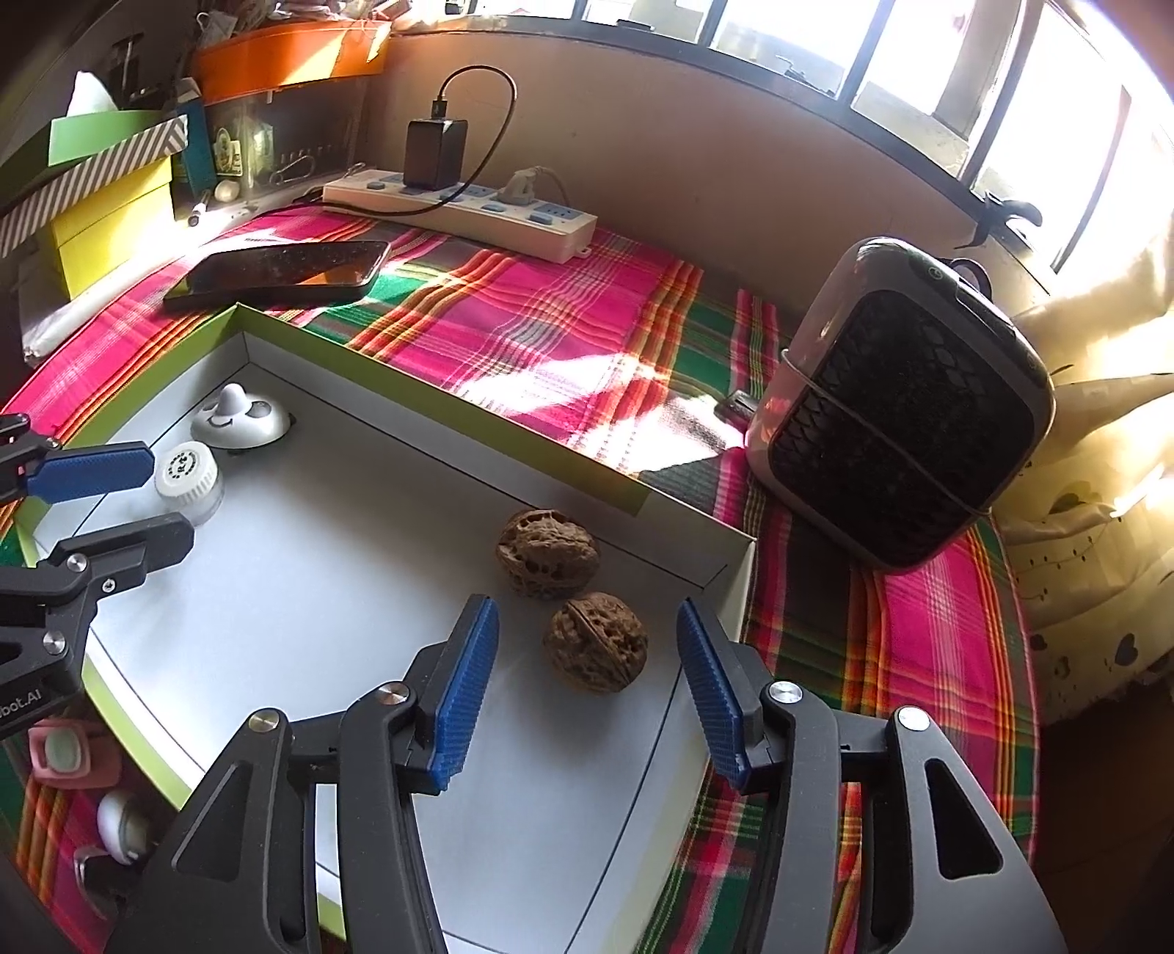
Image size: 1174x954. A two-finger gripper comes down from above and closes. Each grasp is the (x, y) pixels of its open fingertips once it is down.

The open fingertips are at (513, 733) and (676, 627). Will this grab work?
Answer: No

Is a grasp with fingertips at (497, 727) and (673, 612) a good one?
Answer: No

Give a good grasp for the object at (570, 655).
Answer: [[522, 601], [652, 709]]

